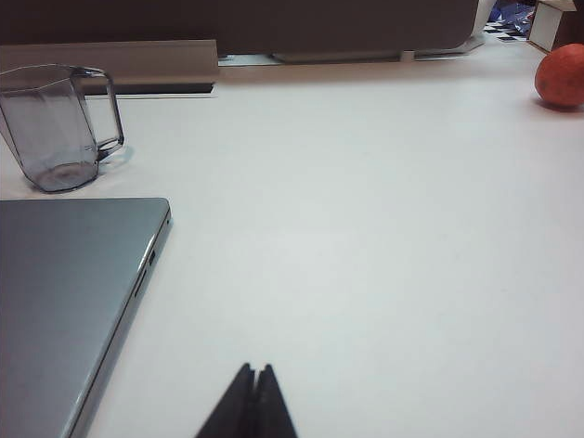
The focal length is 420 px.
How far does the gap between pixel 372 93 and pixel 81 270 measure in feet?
1.522

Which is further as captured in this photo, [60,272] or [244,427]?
[60,272]

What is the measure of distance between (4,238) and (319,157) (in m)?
0.291

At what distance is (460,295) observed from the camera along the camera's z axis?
285 millimetres

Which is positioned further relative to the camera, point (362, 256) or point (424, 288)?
point (362, 256)

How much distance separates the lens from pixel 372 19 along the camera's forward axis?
0.678m

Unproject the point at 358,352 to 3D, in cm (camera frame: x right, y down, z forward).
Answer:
(4.0, 7.9, 25.2)

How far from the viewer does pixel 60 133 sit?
1.252 feet

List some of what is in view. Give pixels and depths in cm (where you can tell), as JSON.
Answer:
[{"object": "small box", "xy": [557, 22], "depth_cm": 72.3}, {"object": "water cup", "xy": [59, 126]}, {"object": "orange ball", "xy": [564, 74], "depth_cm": 51.1}, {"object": "laptop", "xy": [65, 293], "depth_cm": 27.1}]

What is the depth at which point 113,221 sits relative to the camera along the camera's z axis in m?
0.333

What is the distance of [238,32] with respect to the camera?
0.687 meters

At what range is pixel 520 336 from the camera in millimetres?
257

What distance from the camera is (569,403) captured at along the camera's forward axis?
0.221 metres

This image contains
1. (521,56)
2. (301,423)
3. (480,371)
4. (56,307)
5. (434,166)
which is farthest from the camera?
(521,56)

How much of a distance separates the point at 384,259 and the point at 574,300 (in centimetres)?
12.6

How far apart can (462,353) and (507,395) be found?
0.031 meters

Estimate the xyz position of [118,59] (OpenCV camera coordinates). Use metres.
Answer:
(-0.279, -0.256, 0.685)

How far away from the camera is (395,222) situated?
35.4cm
